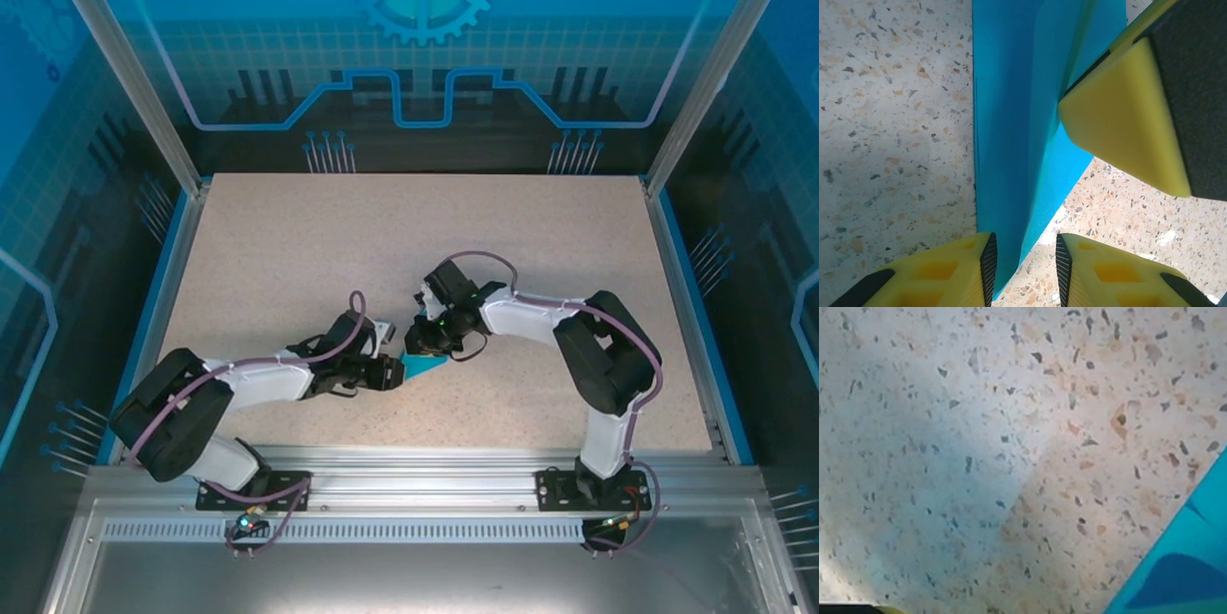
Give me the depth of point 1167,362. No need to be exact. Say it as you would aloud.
eleven centimetres
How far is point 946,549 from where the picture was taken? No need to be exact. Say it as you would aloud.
seventeen centimetres
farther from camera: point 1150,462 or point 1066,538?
point 1066,538
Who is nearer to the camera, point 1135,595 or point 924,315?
point 1135,595
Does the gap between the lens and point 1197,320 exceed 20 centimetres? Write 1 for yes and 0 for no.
0
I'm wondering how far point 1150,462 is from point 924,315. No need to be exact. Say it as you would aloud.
seven centimetres
